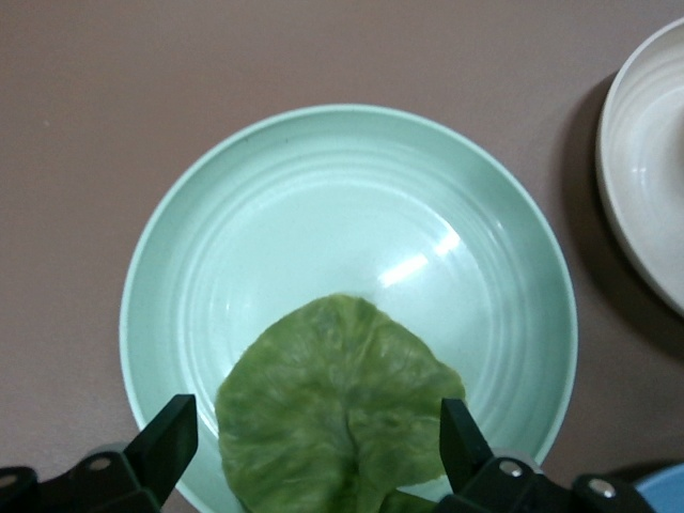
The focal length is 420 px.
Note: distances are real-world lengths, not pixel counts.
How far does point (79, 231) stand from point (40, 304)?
0.130 ft

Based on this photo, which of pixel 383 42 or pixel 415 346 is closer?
pixel 415 346

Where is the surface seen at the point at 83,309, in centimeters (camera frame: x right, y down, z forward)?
(-12.8, 2.4, 20.0)

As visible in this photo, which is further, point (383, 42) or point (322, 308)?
point (383, 42)

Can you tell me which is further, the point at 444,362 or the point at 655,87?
the point at 655,87

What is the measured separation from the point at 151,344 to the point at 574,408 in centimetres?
20.3

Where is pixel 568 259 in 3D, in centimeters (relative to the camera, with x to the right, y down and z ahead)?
(12.0, -0.1, 22.2)

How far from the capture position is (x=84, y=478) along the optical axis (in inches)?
4.03

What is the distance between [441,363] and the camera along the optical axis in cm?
19.7

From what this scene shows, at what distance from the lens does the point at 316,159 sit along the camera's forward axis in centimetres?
21.2

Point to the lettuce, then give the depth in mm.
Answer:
(337, 410), 187 mm

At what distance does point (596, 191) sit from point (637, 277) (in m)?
0.051

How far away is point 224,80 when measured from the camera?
0.765 feet

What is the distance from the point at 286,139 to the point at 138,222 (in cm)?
8.8

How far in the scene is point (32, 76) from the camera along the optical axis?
0.227 m

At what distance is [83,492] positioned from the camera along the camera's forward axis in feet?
0.324

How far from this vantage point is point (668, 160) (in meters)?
0.235

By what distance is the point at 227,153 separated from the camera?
194 mm
